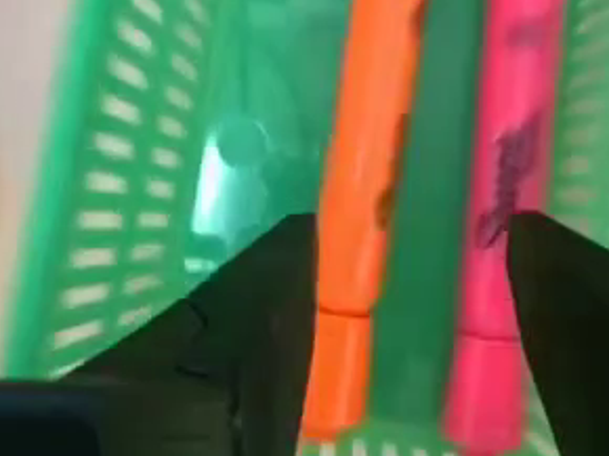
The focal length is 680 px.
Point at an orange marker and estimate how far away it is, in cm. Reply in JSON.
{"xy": [370, 143], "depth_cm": 15.2}
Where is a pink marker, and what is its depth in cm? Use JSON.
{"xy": [507, 164], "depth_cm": 15.0}
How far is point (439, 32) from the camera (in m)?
0.173
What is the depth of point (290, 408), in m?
0.083
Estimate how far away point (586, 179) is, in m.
0.152
